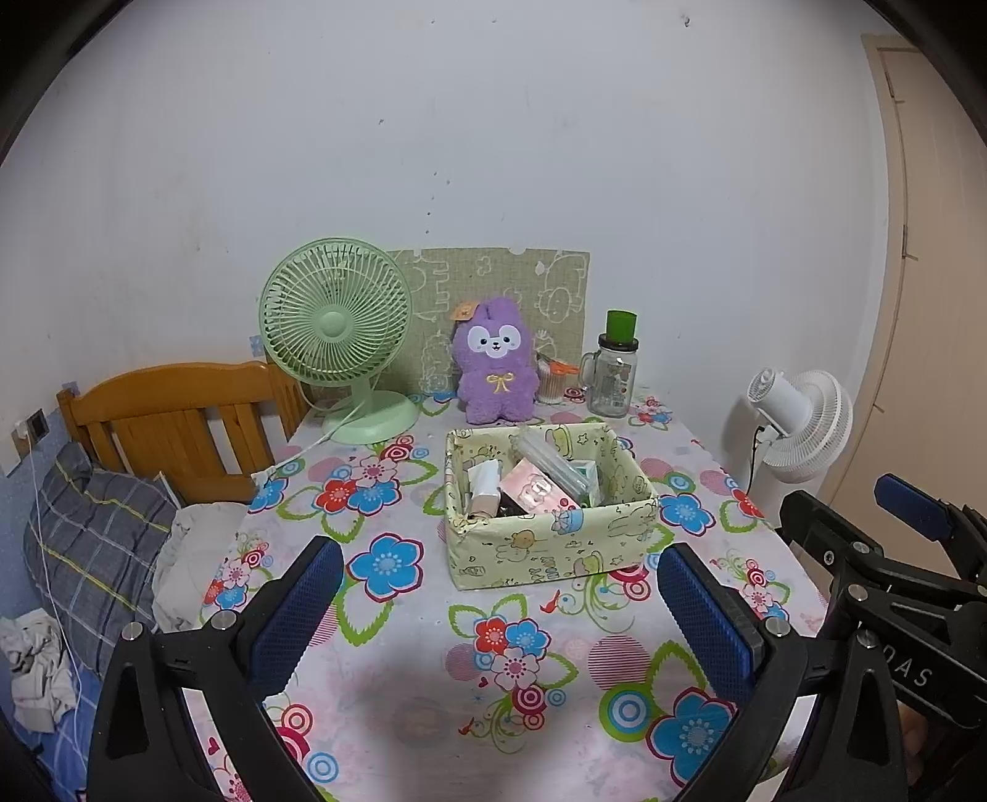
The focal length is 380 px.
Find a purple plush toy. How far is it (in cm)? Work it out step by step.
Location: (494, 364)
Edges: (457, 366), (533, 356)
Span in the image = √((533 − 457)² + (366 − 356)²) = 77 px
Real span ≈ 13.2 cm
Distance = focal length × real span ÷ span in the image = 380 × 13.2 ÷ 77 = 65.1 cm
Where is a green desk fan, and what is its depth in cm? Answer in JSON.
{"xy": [337, 327], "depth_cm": 44.4}
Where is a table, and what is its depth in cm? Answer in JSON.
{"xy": [408, 710], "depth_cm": 24.0}
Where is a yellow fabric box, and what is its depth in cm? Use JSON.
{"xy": [543, 549], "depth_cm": 32.3}
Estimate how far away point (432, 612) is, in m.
0.330
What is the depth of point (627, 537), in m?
0.339
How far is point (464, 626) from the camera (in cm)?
31.7
